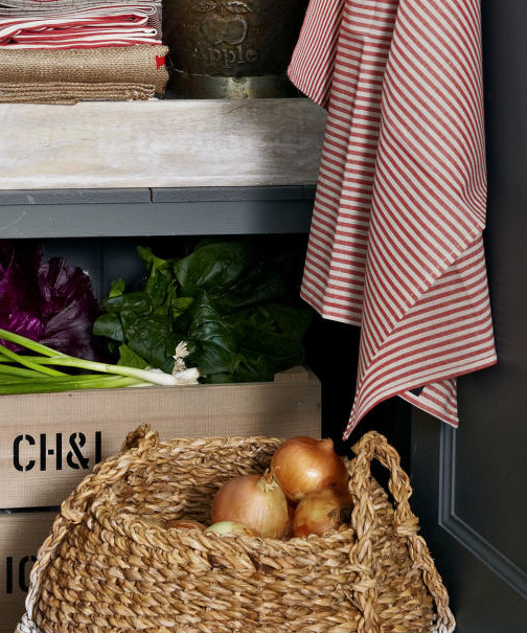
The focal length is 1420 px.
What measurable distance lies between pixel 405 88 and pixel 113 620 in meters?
0.62

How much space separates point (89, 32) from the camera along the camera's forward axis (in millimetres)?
1690

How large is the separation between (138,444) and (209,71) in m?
0.47

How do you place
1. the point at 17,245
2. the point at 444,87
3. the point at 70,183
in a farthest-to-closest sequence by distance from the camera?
the point at 17,245 → the point at 70,183 → the point at 444,87

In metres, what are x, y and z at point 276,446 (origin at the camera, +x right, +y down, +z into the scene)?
(0.02, 0.16, 1.74)

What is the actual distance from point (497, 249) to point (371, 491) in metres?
0.32

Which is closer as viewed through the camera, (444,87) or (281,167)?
(444,87)

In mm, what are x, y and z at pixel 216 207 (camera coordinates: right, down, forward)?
(-56, -131, 1712)

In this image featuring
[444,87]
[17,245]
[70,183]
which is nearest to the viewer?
[444,87]

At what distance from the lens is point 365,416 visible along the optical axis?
201 centimetres

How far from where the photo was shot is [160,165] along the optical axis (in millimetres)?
1704

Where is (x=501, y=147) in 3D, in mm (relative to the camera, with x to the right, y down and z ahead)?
(243, -174, 1465)

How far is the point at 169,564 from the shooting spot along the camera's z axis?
1.46 metres

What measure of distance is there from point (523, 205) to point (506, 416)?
0.74ft

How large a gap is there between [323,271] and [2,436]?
47cm

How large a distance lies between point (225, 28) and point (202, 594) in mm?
692

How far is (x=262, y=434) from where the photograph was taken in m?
1.87

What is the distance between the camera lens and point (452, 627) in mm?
1604

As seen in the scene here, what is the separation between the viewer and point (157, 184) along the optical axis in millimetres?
1707

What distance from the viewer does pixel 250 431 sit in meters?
1.87

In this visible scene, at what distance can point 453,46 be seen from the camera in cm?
140

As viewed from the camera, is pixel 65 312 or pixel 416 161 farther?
pixel 65 312

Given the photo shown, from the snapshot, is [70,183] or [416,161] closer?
[416,161]
